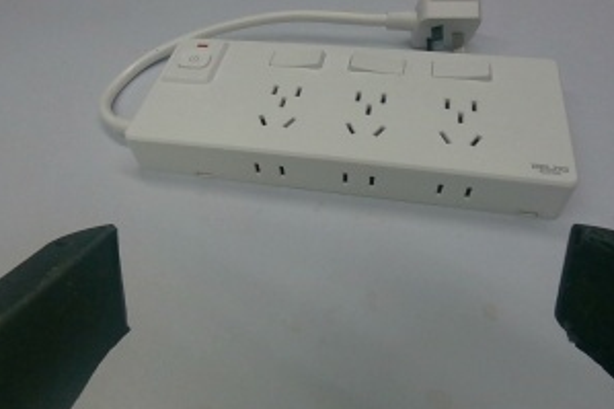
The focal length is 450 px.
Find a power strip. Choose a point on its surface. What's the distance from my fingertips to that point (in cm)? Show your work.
Where the fingertips would meet: pixel (332, 237), depth ≈ 11.2 cm
Power strip: pixel (434, 128), depth ≈ 21.0 cm
Forward = object depth − fingertip depth = 21.0 − 11.2 = 9.8 cm
Right of the fingertips ≈ 5.6 cm
Down from the fingertips ≈ -4.5 cm
Distance = √(forward² + right² + down²) = √(9.8² + 5.6² + (-4.5)²) = 12.2 cm
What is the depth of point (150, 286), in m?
0.201
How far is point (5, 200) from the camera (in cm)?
24.0
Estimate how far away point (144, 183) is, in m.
0.238
